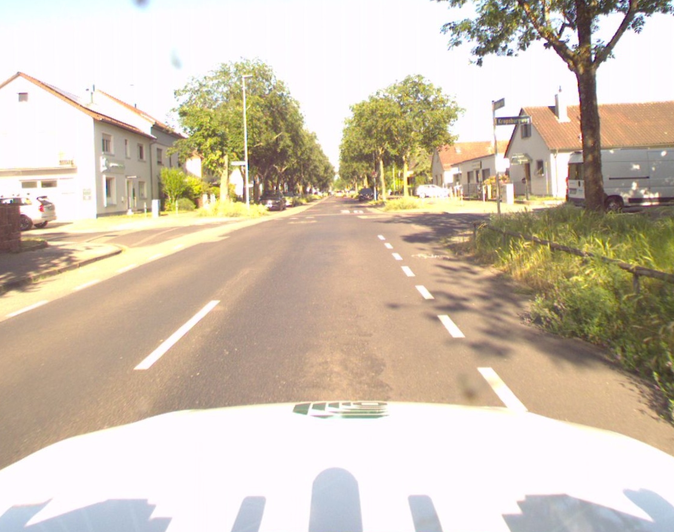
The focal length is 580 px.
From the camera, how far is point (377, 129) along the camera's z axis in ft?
112

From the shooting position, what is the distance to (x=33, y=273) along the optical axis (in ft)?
38.1

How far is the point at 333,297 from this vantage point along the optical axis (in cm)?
800

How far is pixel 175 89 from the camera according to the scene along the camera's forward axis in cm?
4160

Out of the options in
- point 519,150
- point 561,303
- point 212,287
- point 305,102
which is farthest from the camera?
point 305,102

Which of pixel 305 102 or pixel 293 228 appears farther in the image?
pixel 305 102

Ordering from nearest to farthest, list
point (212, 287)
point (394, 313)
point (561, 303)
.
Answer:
point (561, 303) < point (394, 313) < point (212, 287)

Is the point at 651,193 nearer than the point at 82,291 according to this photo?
No

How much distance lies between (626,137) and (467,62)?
25.9 metres

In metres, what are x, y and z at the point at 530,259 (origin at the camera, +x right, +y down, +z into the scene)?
(2.85, -0.12, 8.64)

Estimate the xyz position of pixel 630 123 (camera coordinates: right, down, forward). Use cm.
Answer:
(1811, -875, 3518)

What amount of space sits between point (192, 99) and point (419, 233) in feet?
107

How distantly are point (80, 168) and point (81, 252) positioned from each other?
21.6 metres

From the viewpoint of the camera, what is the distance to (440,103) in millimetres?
34760

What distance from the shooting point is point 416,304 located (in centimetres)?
750

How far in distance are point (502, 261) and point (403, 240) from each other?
483 centimetres

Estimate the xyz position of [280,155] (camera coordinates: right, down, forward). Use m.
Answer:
(-5.40, -10.31, 53.52)

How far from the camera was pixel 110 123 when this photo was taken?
119 feet

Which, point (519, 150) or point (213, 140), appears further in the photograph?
point (519, 150)

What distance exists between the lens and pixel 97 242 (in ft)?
63.8

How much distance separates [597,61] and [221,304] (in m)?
8.78

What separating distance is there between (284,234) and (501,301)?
10.5m

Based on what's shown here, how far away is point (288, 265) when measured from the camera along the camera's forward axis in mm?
11125
